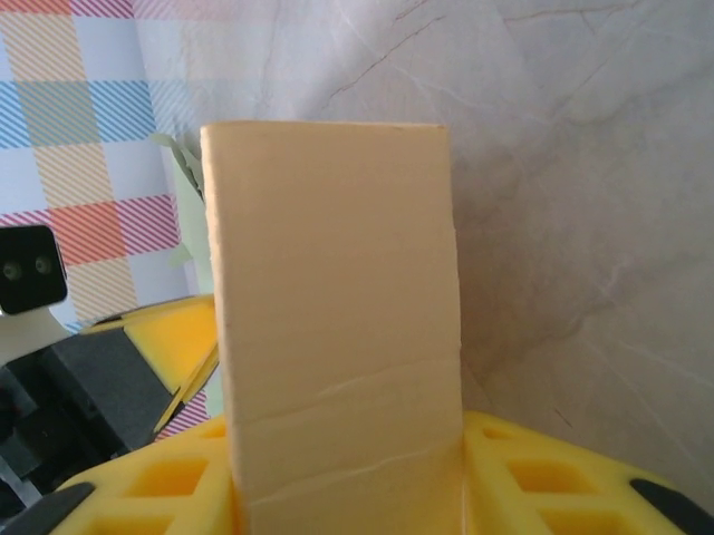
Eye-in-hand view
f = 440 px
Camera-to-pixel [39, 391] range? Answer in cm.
18.6
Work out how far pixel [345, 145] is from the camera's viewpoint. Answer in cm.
6.6
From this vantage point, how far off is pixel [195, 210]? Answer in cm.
45.3
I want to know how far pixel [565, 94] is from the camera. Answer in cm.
8.2
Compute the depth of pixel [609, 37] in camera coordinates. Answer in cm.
7.3
